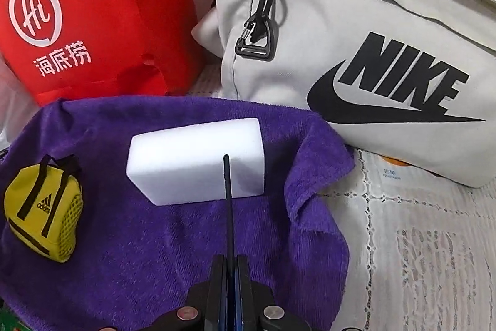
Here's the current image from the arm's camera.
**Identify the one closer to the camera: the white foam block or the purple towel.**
The white foam block.

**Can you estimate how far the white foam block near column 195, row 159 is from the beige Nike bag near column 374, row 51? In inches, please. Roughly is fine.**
Around 5 in.

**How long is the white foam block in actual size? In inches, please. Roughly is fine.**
Around 3 in.

